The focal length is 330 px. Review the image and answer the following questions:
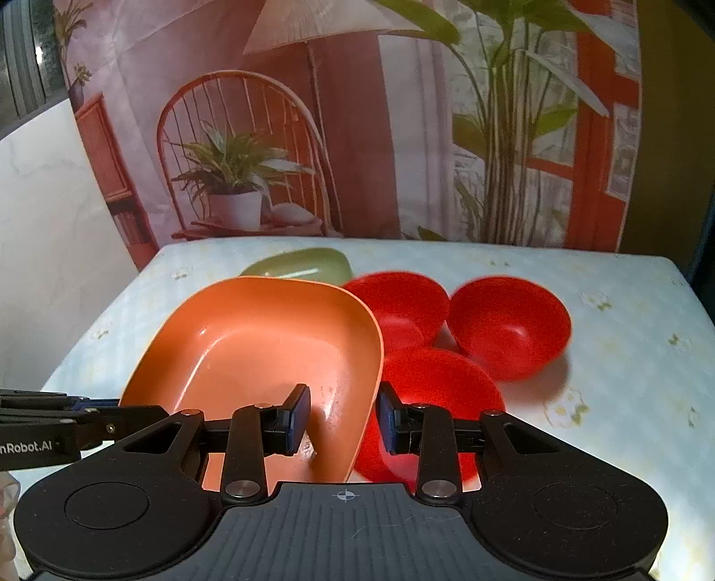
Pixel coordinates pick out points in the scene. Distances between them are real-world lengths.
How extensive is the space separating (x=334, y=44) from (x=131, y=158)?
58.0 centimetres

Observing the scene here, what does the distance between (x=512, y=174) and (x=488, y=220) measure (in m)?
0.09

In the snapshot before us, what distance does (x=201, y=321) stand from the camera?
19.7 cm

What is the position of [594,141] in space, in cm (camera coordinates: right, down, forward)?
(36.5, -25.0, 33.2)

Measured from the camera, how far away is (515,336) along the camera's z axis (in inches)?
12.01

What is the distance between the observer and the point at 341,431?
0.479 ft

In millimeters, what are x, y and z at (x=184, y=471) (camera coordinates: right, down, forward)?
(-35, 35, 61)

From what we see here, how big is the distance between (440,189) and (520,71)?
0.24m

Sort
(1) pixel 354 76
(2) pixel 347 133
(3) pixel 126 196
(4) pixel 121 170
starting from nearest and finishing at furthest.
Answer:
1. (1) pixel 354 76
2. (2) pixel 347 133
3. (4) pixel 121 170
4. (3) pixel 126 196

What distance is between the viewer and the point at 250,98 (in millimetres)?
477

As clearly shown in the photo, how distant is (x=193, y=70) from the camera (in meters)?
0.46

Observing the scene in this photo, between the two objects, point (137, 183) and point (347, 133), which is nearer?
point (347, 133)

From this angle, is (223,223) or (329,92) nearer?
(329,92)

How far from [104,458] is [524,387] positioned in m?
0.30

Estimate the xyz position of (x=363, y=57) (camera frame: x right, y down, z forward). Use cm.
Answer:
(3.0, -37.3, 38.2)

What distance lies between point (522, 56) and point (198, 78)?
54.4 centimetres

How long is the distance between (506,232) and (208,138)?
0.58 meters

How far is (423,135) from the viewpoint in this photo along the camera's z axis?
445 millimetres

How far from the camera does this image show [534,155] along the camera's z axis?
392 millimetres

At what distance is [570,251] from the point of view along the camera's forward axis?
1.370 ft

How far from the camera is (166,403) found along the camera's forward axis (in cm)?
17.0

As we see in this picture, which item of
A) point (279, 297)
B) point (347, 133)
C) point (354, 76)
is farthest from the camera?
point (347, 133)

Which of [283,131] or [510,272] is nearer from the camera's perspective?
[510,272]
